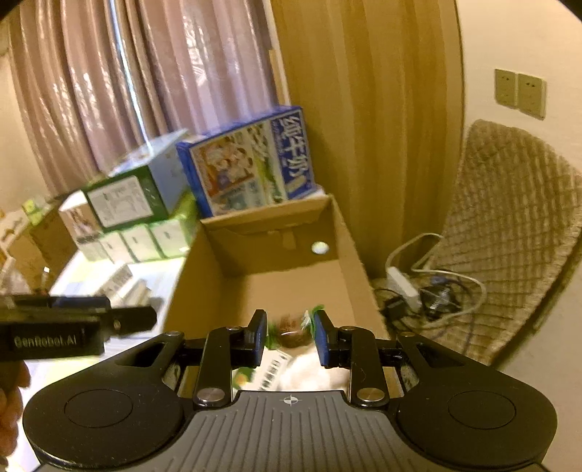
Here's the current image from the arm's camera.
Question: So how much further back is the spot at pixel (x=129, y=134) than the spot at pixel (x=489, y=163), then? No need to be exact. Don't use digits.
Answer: eight hundred one millimetres

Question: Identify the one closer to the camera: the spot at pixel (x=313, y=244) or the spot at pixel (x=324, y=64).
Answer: the spot at pixel (x=313, y=244)

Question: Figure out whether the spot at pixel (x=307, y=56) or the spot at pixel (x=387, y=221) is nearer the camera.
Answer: the spot at pixel (x=307, y=56)

